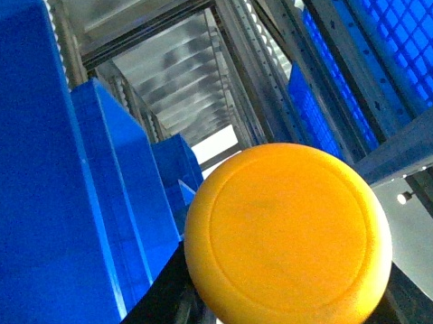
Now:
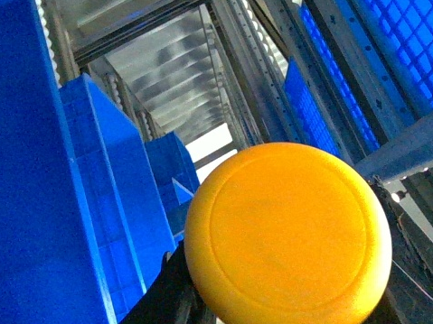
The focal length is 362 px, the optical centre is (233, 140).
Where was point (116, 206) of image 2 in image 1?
[124, 206]
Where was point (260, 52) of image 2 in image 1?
[264, 55]
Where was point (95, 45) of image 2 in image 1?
[102, 49]
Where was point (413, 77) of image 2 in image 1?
[410, 79]
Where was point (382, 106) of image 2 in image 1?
[381, 108]
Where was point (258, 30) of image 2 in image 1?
[262, 33]
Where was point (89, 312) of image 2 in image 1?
[99, 307]
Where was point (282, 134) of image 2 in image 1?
[286, 135]
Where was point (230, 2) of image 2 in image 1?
[235, 6]
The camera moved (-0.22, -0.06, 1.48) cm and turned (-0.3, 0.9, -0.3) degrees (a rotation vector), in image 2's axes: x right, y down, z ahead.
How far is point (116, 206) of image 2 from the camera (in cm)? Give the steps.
Match in image 1: (124, 206)
Lens distortion: small
Without the rotation = (124, 206) rotated by (0.3, -0.9, 0.3) degrees = (118, 204)
Parallax in x = 118 - 116 = 2 px, too small to triangulate
Depth by eye ≈ 52.6 cm
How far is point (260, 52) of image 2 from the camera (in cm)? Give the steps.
Match in image 1: (264, 55)
Lens distortion: small
Without the rotation = (264, 55) rotated by (0.3, -0.9, 0.3) degrees = (259, 53)
Parallax in x = 259 - 260 = -1 px, too small to triangulate
Depth by eye ≈ 91.8 cm
